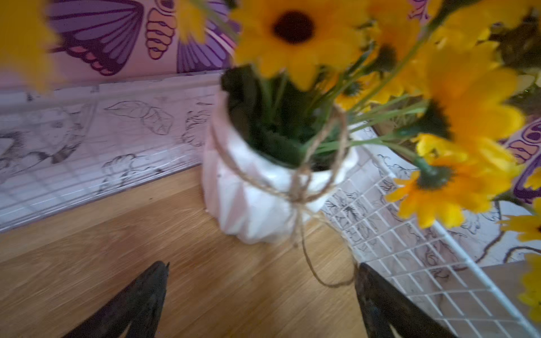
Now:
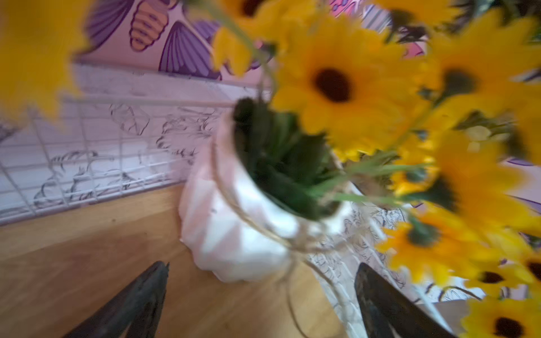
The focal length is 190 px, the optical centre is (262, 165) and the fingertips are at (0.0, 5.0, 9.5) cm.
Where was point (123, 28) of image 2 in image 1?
[140, 41]
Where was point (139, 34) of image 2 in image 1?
[154, 43]
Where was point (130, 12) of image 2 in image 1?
[143, 24]
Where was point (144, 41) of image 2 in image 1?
[159, 48]
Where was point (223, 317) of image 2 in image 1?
[248, 274]
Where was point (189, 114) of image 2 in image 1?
[207, 107]
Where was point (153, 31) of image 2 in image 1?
[165, 37]
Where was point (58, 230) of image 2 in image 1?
[111, 209]
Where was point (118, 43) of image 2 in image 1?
[139, 57]
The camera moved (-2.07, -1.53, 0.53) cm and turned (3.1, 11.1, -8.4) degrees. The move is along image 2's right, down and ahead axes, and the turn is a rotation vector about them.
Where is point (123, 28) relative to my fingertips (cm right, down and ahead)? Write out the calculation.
In image 1: (140, 41)
Lens distortion: small, but non-square pixels can throw off triangulation
Estimated depth ≈ 20.6 cm
Right of the camera ≈ -15.1 cm
Down from the camera ≈ -14.0 cm
From the fingertips = (right, down, depth) − fingertips = (-15.1, -14.0, 20.6) − (0.0, 5.0, 9.5) = (-15.1, -19.0, 11.1) cm
Between the fingers? no
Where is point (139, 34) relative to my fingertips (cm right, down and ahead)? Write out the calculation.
In image 1: (154, 43)
Lens distortion: small, but non-square pixels can throw off triangulation
Estimated depth ≈ 21.8 cm
Right of the camera ≈ -14.1 cm
Down from the camera ≈ -14.1 cm
From the fingertips = (right, down, depth) − fingertips = (-14.1, -14.1, 21.8) − (0.0, 5.0, 9.5) = (-14.1, -19.1, 12.3) cm
Between the fingers? no
